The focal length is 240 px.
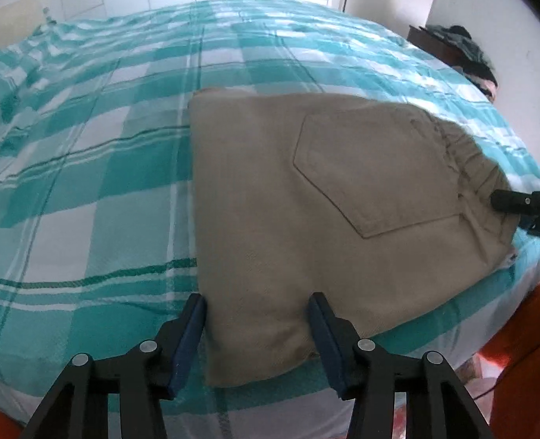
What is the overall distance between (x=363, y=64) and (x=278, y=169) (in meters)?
0.429

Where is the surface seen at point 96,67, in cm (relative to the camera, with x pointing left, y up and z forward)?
(37.1, 34.7, 35.1)

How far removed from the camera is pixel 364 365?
0.064m

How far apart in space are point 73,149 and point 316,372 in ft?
1.060

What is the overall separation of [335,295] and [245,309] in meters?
0.045

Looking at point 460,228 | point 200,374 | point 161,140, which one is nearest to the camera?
point 200,374

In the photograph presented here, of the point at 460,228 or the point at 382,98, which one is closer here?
the point at 460,228

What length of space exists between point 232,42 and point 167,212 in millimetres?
435

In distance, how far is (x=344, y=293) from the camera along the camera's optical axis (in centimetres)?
11.5

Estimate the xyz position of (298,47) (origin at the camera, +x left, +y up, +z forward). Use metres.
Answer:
(-0.062, 0.354, 0.406)

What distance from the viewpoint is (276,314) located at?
105mm

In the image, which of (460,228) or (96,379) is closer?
(96,379)

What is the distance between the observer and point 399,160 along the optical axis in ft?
0.536

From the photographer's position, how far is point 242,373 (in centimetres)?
9.1

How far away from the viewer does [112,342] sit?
10.6 cm

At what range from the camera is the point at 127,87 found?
0.952 feet

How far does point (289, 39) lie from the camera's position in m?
0.435

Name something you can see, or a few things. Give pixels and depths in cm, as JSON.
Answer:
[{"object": "teal plaid bed", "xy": [82, 174], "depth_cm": 18.7}]
